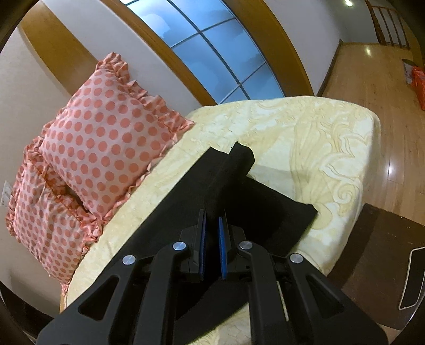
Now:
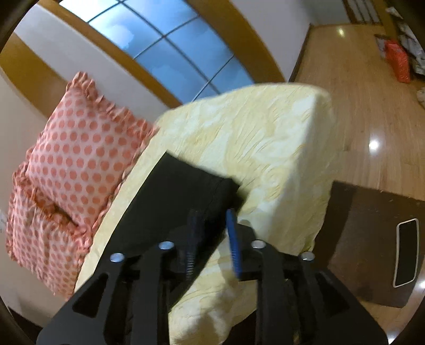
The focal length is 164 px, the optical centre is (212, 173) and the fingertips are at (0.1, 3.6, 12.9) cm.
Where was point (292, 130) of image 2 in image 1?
[356, 149]
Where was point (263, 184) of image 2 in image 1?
[336, 199]
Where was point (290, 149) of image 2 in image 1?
[358, 168]
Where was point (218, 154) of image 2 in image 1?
[281, 161]
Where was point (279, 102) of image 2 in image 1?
[341, 119]
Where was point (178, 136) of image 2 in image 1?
[223, 135]
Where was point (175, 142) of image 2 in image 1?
[220, 140]
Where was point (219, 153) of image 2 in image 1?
[282, 160]
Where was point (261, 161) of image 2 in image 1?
[332, 175]
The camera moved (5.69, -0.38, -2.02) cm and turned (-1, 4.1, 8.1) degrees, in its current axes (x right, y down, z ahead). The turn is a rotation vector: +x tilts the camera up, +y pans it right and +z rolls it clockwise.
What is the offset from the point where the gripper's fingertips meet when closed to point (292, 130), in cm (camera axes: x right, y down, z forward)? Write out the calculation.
In image 1: (356, 149)
Lens distortion: too large to triangulate
Depth ≈ 15.1 cm
Right of the camera ≈ 8.3 cm
Down from the camera ≈ -4.5 cm
From the fingertips = (right, down, depth) - fingertips = (8.3, -4.5, 15.1) - (0.1, 3.6, 12.9) = (8.2, -8.1, 2.2) cm
Between the fingers? no
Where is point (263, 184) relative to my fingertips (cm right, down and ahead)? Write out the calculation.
In image 1: (336, 199)
Lens distortion: too large to triangulate
Depth ≈ 14.1 cm
Right of the camera ≈ 4.6 cm
Down from the camera ≈ 1.0 cm
From the fingertips = (right, down, depth) - fingertips = (4.6, 1.0, 14.1) - (0.1, 3.6, 12.9) = (4.5, -2.6, 1.2) cm
Between the fingers? no
